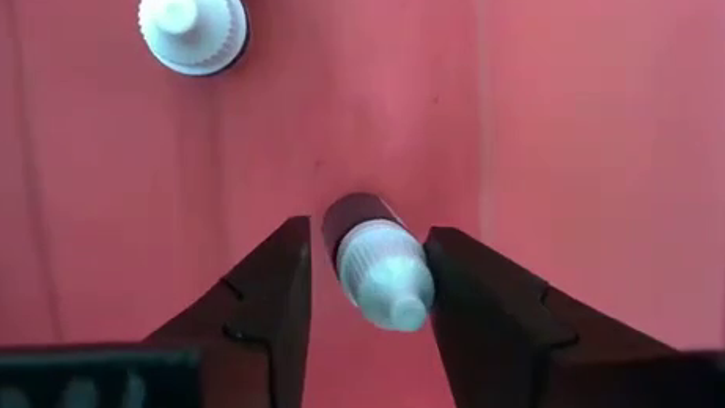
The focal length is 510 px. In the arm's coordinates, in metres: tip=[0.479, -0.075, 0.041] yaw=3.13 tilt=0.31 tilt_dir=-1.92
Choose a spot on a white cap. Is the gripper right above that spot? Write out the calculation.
White cap: pixel (379, 265)
Where the gripper would land: (375, 241)
Error right in the picture ≈ -0.003 m
Error up in the picture ≈ 0.000 m
Picture right, in the arm's axes = (cos(yaw), sin(yaw)) = (cos(3.13), sin(3.13)) = (-1.000, 0.012)
Picture up, in the arm's axes = (-sin(yaw), cos(yaw)) = (-0.012, -1.000)
Move = error right × picture right + error up × picture up = -0.003 × (-1.000, 0.012) + 0.000 × (-0.012, -1.000) = (0.003, 0.000) m
Target = tip + move = (0.479, -0.075) + (0.003, 0.000) = (0.482, -0.075) m
Distance to move = √(0.003² + 0.000²) = 0.003 m
Lined up (within 0.02 m)? 0.003 < 0.02, so yes
